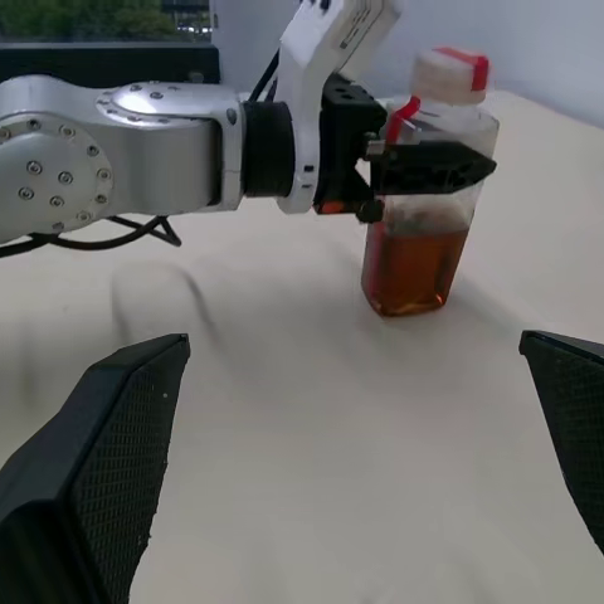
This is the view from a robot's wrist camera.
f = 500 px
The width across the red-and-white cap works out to 3.9cm.
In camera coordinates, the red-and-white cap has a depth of 25.2cm.
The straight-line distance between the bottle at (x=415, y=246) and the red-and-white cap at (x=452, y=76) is 9.6cm.
